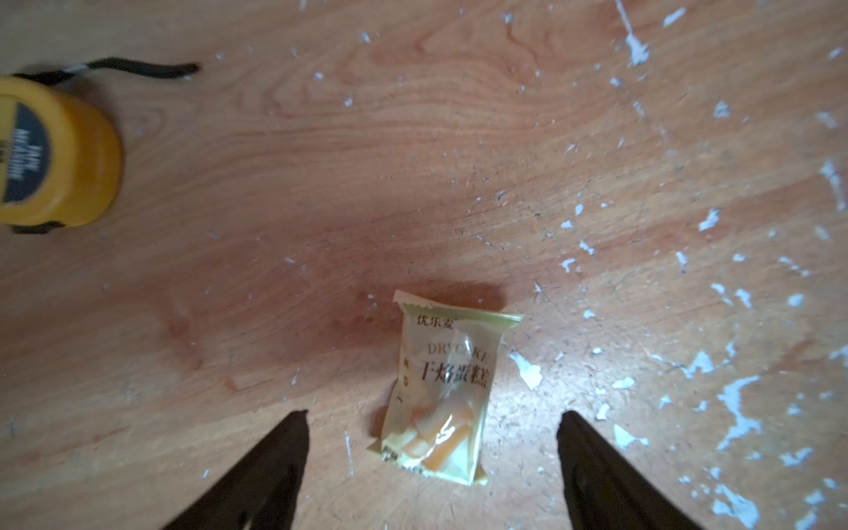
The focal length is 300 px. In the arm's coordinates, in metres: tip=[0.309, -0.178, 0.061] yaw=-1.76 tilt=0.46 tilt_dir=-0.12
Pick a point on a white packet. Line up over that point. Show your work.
White packet: pixel (431, 435)
Spot straight below the gripper: (429, 390)
Error right in the image ≈ 0.000 m
Error up in the image ≈ -0.017 m
Image right, in the arm's axes = (cos(yaw), sin(yaw)) = (cos(-1.76), sin(-1.76)) = (-0.188, -0.982)
Image up, in the arm's axes = (-sin(yaw), cos(yaw)) = (0.982, -0.188)
Move = error right × image right + error up × image up = 0.000 × (-0.188, -0.982) + (-0.017) × (0.982, -0.188) = (-0.017, 0.003) m
New position = tip + move = (0.309, -0.178) + (-0.017, 0.003) = (0.292, -0.175) m
Length of the move = √((-0.017)² + 0.003²) = 0.017 m
Lined up to begin with (within 0.02 m)? 0.017 < 0.02, so yes
